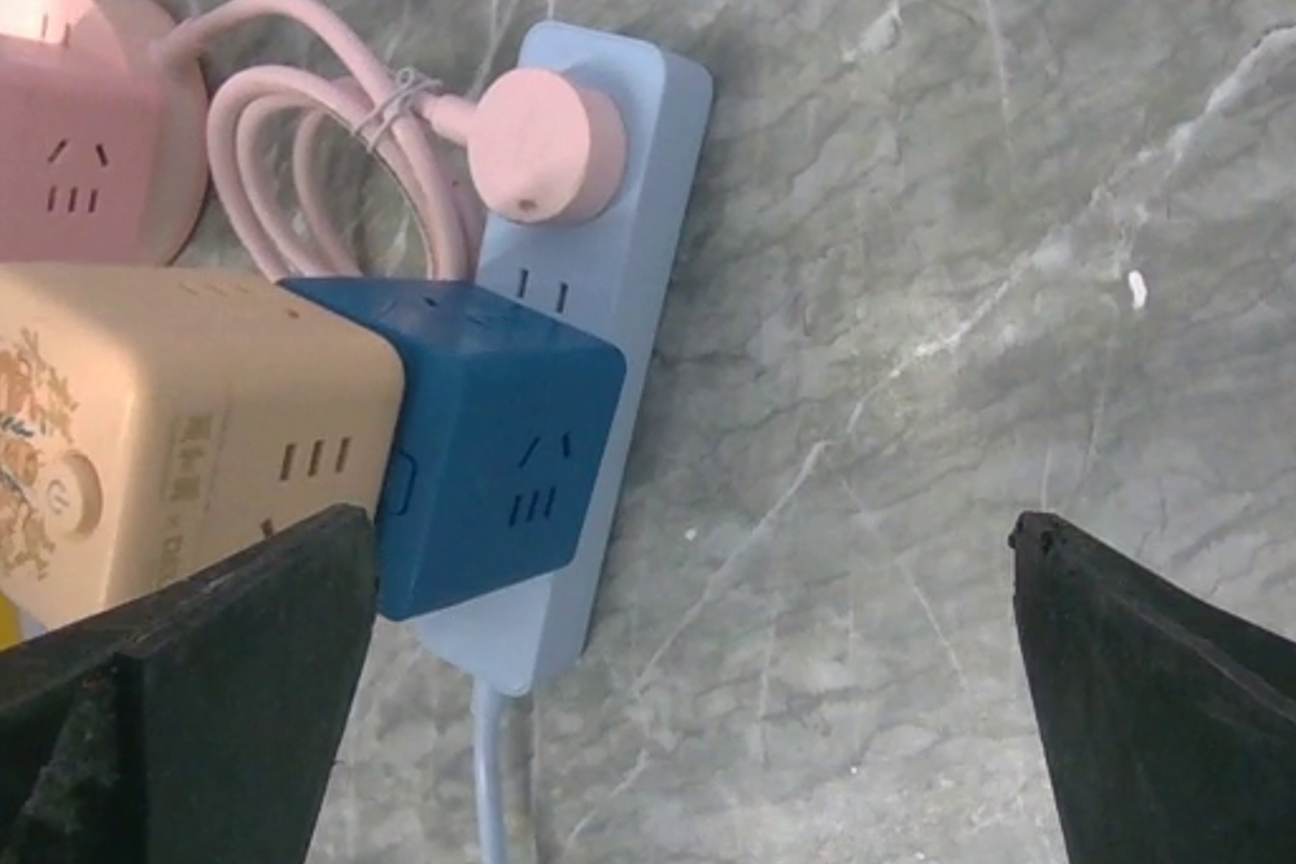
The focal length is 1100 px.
- Please say whether the pink round socket appears left or right of the plug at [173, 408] in the photo.
- Right.
- Toward the plug in the image: is the pink round socket moved up or down?
- Down.
- Is the pink round socket thinner than 2 cm in width? True or false?
- False.
